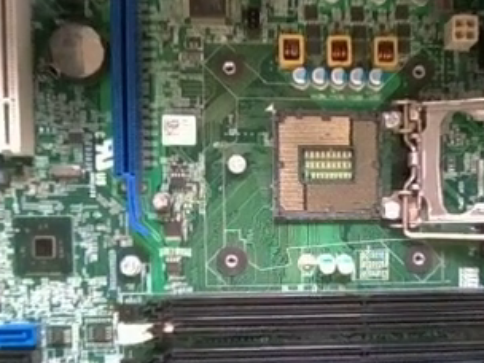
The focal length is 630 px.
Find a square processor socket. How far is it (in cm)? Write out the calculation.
Pixel: (327, 153)
Endpoints: (327, 115), (327, 218)
Size in pixels = 218 - 115 = 103 px
Actual size: about 4.1 cm
Depth = focal length * actual size / size in pixels = 630 * 4.1 / 103 = 25.1 cm
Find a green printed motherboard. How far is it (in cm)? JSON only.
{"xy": [174, 64], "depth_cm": 24.2}
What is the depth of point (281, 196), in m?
0.247
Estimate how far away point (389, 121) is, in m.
0.249
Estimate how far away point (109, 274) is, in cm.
24.4
